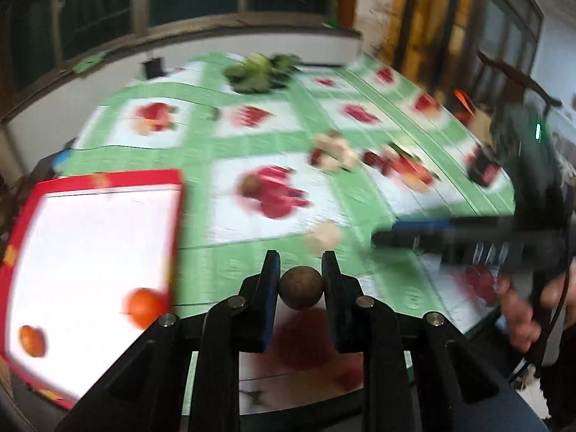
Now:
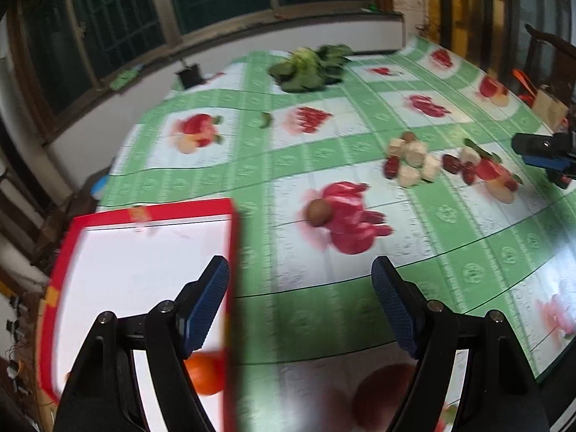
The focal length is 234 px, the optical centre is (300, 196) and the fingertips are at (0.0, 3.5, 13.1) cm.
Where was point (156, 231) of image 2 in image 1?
[112, 197]
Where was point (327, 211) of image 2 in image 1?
[258, 186]
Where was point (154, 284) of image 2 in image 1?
[107, 241]
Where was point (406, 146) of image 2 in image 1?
[331, 142]
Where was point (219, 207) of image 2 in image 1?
[170, 177]
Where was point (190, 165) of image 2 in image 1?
[146, 145]
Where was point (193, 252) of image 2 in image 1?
[144, 214]
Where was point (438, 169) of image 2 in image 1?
[357, 162]
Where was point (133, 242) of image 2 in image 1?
[91, 205]
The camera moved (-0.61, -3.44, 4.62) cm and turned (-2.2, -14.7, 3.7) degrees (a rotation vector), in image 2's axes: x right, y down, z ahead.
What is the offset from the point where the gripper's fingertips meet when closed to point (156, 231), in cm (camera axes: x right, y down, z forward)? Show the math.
Match in image 1: (112, 197)
Lens distortion: too large to triangulate
Depth ≈ 22.3 cm
Right of the camera ≈ -16.0 cm
Down from the camera ≈ 3.9 cm
From the fingertips = (right, down, depth) − fingertips = (-16.0, 3.9, 22.3) − (0.0, 3.5, 13.1) = (-16.0, 0.4, 9.2) cm
Between the fingers? no
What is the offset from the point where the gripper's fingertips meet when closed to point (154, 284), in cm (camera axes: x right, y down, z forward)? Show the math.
Match in image 1: (107, 241)
Lens distortion: too large to triangulate
Depth ≈ 18.0 cm
Right of the camera ≈ -13.9 cm
Down from the camera ≈ 8.3 cm
From the fingertips = (right, down, depth) − fingertips = (-13.9, 8.3, 18.0) − (0.0, 3.5, 13.1) = (-13.9, 4.8, 4.9) cm
Between the fingers? no
